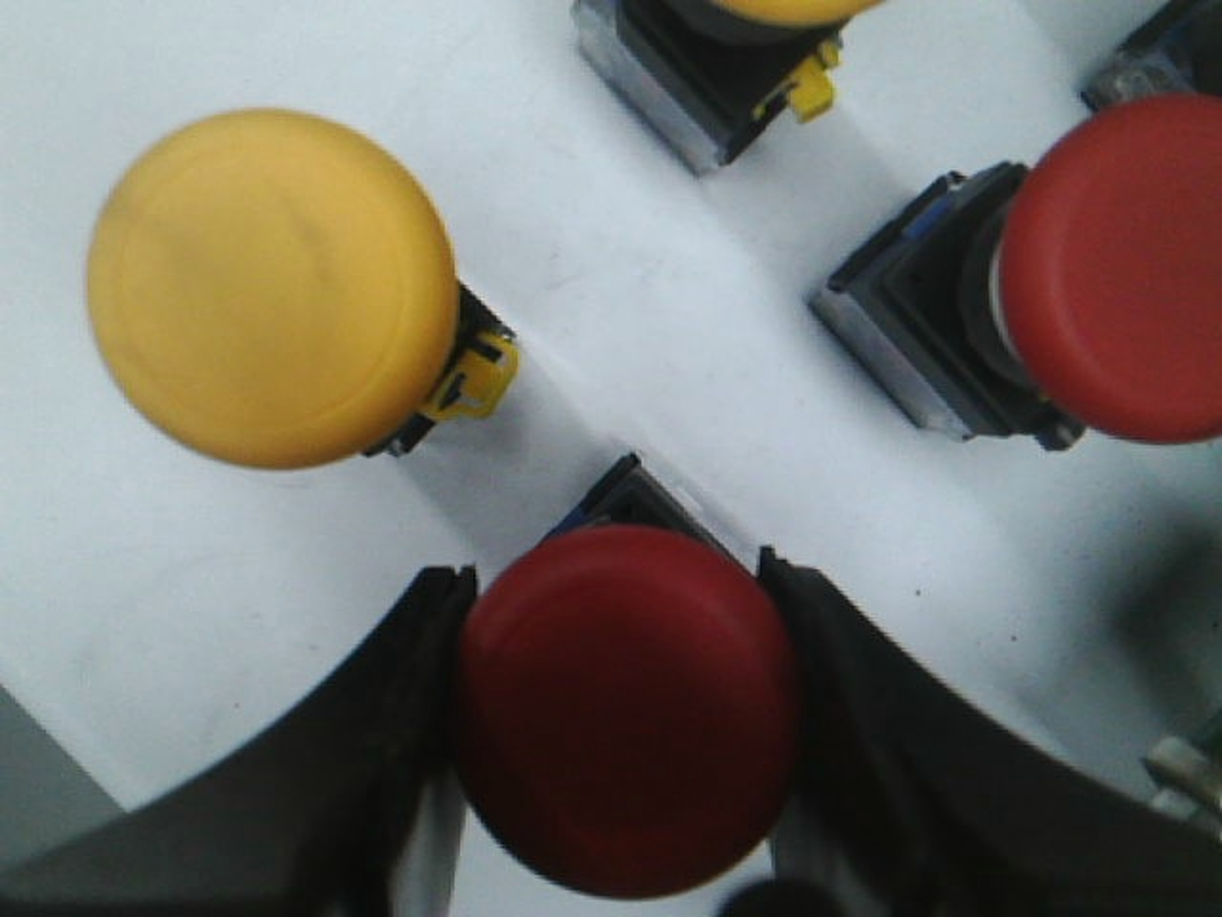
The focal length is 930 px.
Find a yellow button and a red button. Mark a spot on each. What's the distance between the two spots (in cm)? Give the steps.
Yellow button: pixel (273, 285), depth: about 9.7 cm
Red button: pixel (1114, 228), depth: about 10.1 cm
Difference across the image: about 8.9 cm
Depth difference = 10.1 - 9.7 = 0.4 cm
Distance = sqrt(difference across the image^2 + depth difference^2) = sqrt(8.9^2 + 0.4^2) = 8.9 cm
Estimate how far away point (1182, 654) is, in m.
0.181
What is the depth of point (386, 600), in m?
0.172
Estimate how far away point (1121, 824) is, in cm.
6.7
